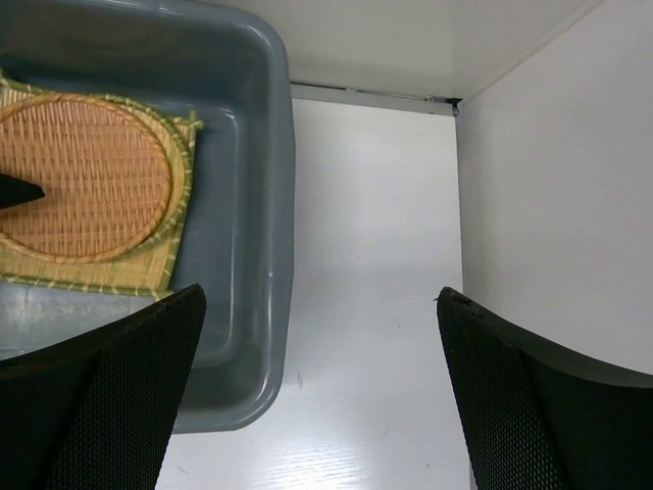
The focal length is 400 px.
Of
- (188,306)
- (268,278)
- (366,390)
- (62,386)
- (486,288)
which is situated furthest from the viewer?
(486,288)

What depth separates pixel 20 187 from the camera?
37.1 cm

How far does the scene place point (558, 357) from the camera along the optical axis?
0.081 meters

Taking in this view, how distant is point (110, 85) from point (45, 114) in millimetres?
74

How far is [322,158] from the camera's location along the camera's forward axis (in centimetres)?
53.1

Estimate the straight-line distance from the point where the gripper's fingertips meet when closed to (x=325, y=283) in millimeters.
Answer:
367

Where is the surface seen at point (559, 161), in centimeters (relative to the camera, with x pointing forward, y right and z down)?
(43.6, 24.6, -8.8)

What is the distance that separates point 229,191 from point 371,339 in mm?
260

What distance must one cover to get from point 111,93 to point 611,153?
529 mm

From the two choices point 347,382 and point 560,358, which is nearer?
point 560,358

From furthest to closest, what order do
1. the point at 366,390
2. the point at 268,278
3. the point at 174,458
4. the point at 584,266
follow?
the point at 366,390
the point at 174,458
the point at 584,266
the point at 268,278

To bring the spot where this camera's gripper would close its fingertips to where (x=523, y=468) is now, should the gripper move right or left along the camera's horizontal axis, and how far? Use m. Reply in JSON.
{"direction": "right", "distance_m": 0.044}

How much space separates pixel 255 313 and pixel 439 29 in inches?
14.11

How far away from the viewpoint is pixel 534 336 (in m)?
0.096

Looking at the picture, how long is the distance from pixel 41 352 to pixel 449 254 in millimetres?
530

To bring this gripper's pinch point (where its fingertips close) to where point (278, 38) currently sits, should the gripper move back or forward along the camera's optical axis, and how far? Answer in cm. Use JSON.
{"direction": "forward", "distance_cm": 22.8}

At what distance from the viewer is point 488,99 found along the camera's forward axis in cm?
56.1

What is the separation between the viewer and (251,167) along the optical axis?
0.463m

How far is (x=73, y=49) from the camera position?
1.283 feet

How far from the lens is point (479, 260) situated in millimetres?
571

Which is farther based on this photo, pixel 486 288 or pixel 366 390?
pixel 486 288

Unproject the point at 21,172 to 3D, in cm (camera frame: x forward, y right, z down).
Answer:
(40.3, -31.9, -7.1)

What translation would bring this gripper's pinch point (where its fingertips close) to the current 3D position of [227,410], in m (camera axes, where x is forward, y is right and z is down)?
(0.180, -0.084, 0.121)

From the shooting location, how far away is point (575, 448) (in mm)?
64

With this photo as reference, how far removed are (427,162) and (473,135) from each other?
0.089 m

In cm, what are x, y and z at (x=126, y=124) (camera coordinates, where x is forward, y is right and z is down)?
(44.3, -23.3, -13.1)

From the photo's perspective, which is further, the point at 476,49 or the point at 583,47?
the point at 476,49
